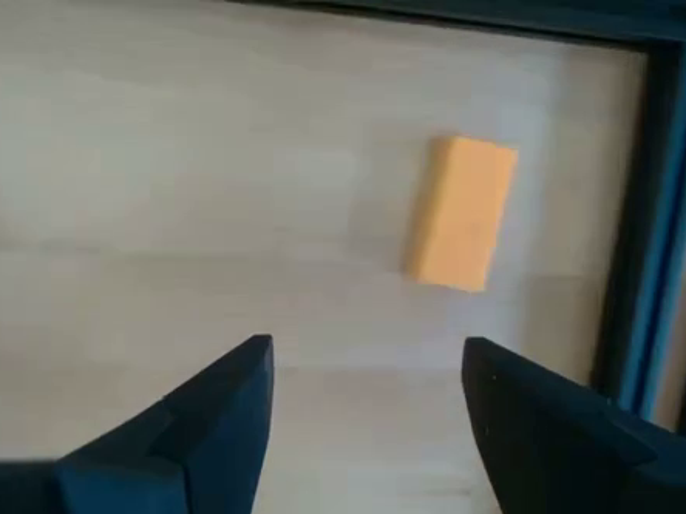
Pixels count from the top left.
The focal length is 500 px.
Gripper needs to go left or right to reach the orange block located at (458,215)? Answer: Looks like right.
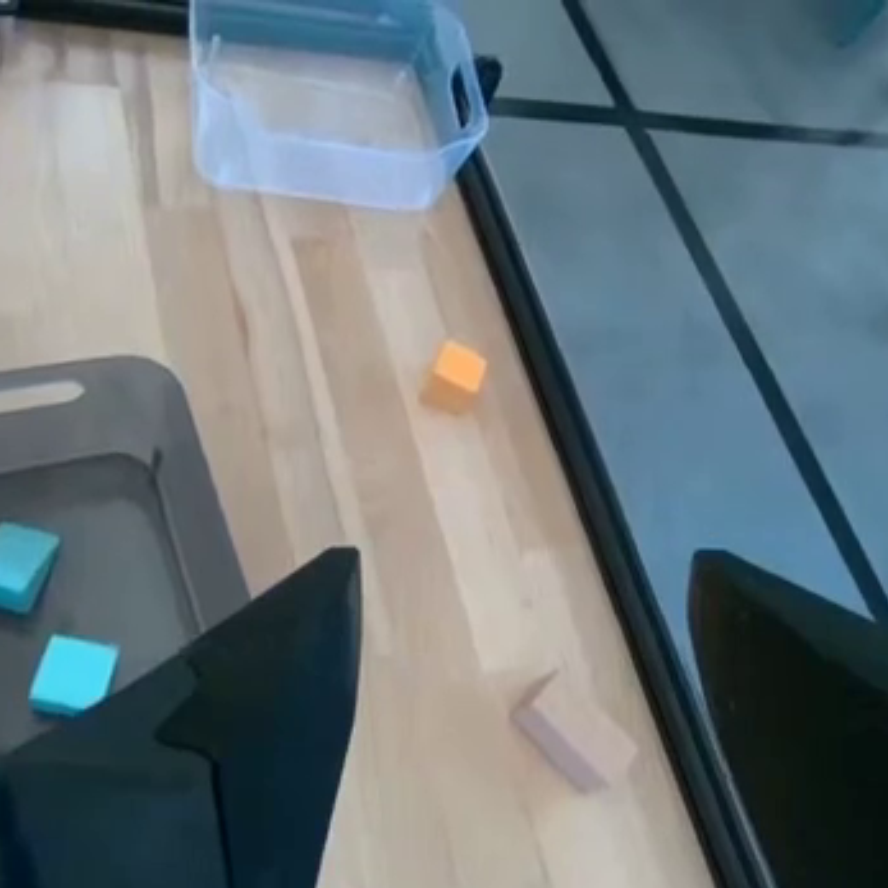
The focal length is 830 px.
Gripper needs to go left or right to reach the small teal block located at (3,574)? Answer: Looks like left.
